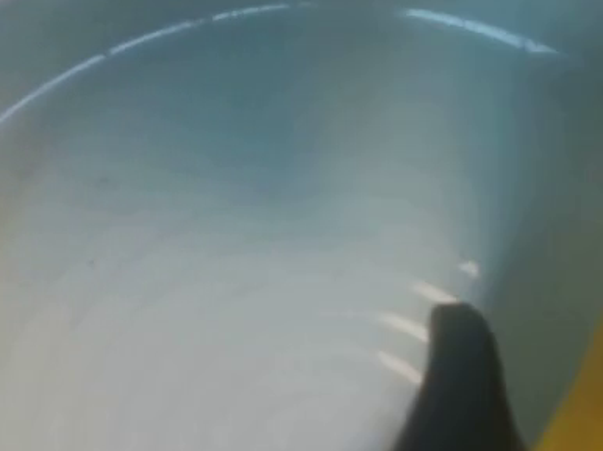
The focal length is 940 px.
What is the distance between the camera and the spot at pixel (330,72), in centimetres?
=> Approx. 16.4 cm.
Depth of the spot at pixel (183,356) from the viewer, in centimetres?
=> Approx. 17.7 cm.
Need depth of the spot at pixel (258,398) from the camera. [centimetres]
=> Approx. 18.1 cm.
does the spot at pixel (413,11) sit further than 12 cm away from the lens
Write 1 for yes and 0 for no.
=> 1
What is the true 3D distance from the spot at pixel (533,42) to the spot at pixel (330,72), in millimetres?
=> Approx. 36 mm.
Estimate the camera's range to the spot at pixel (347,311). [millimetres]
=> Approx. 178 mm.
